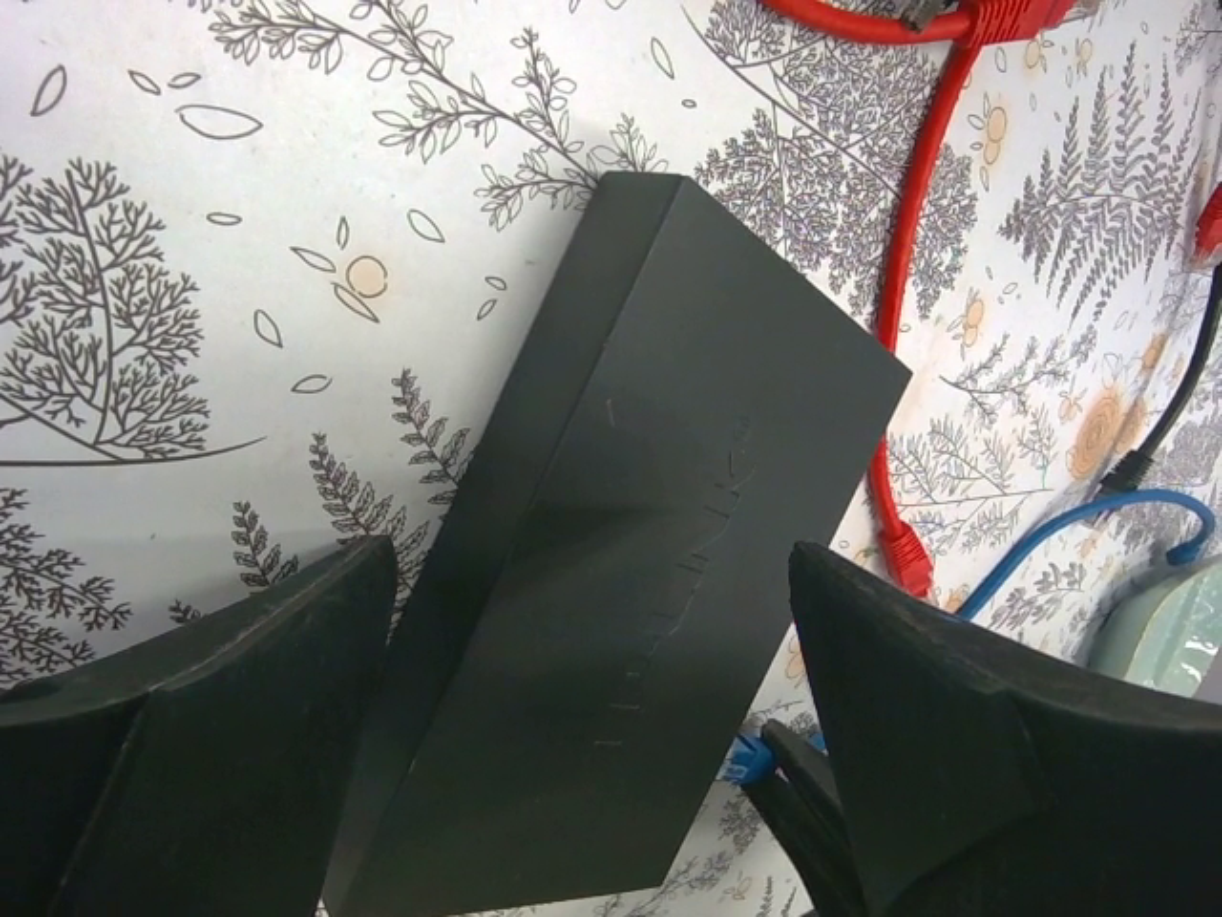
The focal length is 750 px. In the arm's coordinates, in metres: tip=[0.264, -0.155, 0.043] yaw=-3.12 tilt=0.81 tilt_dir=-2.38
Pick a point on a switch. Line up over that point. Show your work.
Switch: at (631, 574)
Spot straight below the gripper: (585, 553)
Error right in the image ~ 0.012 m
Error up in the image ~ -0.009 m
Image right, in the arm's axes = (cos(yaw), sin(yaw)) = (cos(-3.12), sin(-3.12)) = (-1.000, -0.022)
Image up, in the arm's axes = (-sin(yaw), cos(yaw)) = (0.022, -1.000)
Move = error right * image right + error up * image up = 0.012 * (-1.000, -0.022) + (-0.009) * (0.022, -1.000) = (-0.012, 0.009) m
Target = tip + move = (0.264, -0.155) + (-0.012, 0.009) = (0.252, -0.146) m
Distance to move = sqrt((-0.012)**2 + 0.009**2) = 0.015 m
Lined up already (within 0.02 m)? 0.015 < 0.02, so yes
